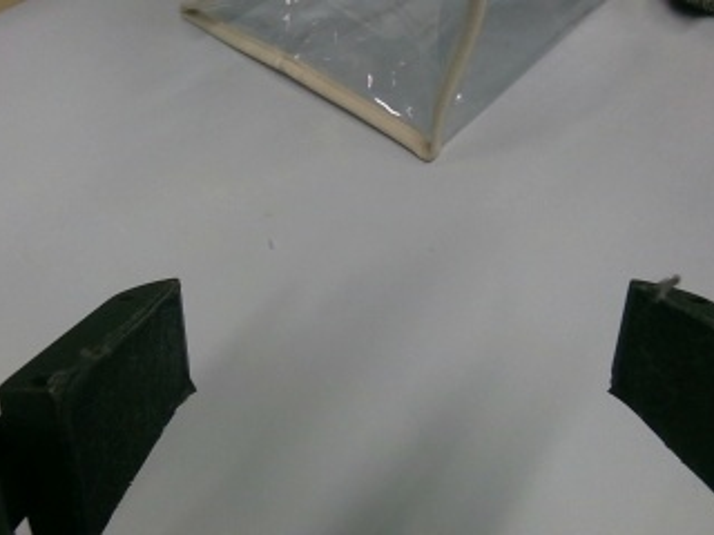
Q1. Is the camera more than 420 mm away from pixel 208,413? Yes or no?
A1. No.

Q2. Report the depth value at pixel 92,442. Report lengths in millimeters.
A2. 65 mm.

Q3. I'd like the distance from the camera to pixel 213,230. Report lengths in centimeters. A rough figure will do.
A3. 23 cm.

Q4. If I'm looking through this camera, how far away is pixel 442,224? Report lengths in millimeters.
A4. 241 mm.

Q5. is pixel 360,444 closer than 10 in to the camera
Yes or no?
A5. Yes.

